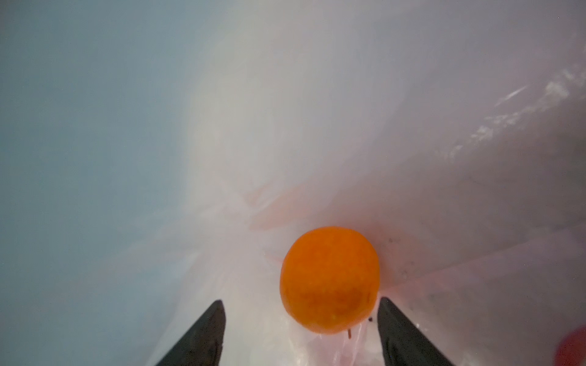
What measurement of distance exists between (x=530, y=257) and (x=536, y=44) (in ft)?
0.280

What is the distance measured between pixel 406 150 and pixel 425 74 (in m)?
0.042

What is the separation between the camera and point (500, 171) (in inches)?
3.74

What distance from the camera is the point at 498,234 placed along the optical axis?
0.094 metres

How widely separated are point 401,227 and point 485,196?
0.139ft

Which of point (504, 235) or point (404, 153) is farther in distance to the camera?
point (404, 153)

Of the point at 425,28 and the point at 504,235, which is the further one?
the point at 425,28

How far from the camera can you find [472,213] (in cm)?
10.2

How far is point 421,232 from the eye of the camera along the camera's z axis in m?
0.118

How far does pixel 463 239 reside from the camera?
10.3 cm

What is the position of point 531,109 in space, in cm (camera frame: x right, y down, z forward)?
(10.3, -3.2, 8.9)

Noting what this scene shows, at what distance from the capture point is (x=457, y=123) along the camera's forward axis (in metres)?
0.108

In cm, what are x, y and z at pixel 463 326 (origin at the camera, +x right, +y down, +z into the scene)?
(8.4, 6.4, 10.2)

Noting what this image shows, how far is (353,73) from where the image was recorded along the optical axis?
0.158 meters

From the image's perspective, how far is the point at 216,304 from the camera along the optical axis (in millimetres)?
91

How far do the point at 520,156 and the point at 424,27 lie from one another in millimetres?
86

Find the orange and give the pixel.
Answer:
(329, 280)

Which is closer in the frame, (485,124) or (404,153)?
(485,124)
